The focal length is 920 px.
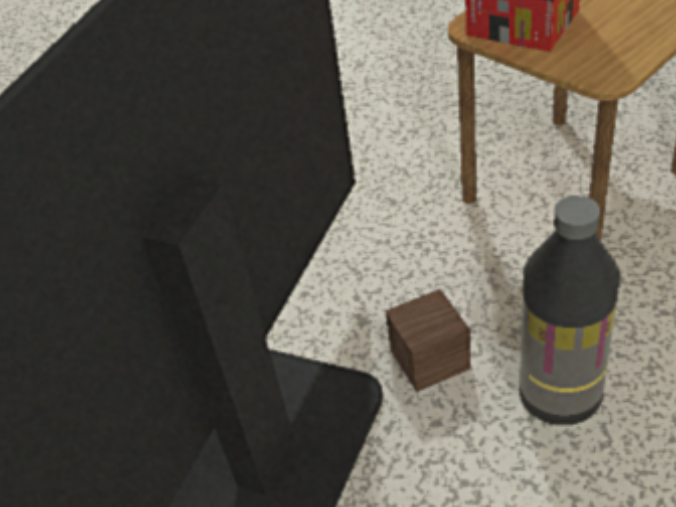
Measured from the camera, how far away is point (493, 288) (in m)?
0.85

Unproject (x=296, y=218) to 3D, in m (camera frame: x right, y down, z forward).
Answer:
(-0.032, -0.027, 0.734)

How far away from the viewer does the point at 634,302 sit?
0.81 meters

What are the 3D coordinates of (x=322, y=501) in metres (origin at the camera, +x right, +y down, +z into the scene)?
(-0.011, 0.191, 0.697)

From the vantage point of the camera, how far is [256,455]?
0.68m

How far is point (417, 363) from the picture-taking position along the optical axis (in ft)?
2.45

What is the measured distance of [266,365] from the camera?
0.67 m

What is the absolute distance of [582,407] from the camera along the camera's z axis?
28.15 inches

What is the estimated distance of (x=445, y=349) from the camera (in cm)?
75.1

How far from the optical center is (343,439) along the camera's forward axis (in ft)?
2.42

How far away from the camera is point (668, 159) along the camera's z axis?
0.95 m
